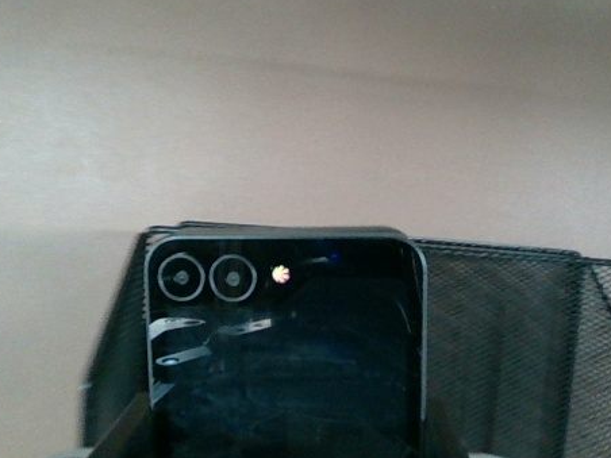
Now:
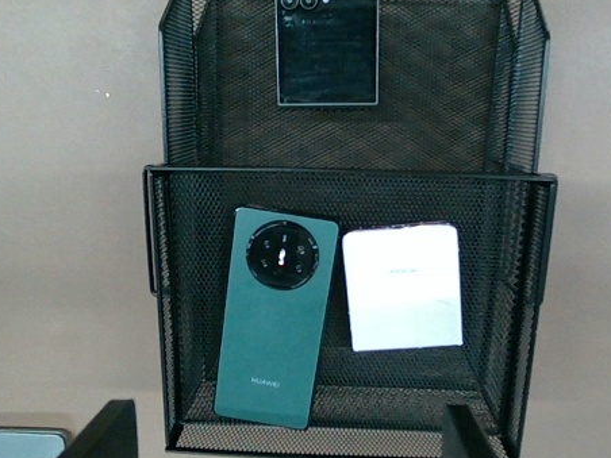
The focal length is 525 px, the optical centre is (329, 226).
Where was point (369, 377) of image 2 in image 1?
out of view
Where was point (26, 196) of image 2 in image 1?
out of view
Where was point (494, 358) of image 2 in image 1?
out of view
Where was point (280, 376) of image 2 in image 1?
out of view
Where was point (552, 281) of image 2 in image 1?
out of view
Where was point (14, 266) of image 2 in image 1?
out of view
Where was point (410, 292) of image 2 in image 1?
out of view
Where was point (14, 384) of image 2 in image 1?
out of view
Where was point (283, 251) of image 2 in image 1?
out of view
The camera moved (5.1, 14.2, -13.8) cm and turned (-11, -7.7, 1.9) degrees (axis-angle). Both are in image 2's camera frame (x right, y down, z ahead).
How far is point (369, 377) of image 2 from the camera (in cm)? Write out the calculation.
Same point in image 1: out of view, so can't triangulate
Depth by eye ~ 47.5 cm
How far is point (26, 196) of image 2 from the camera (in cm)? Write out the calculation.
Same point in image 1: out of view, so can't triangulate
Depth by eye ~ 47.9 cm
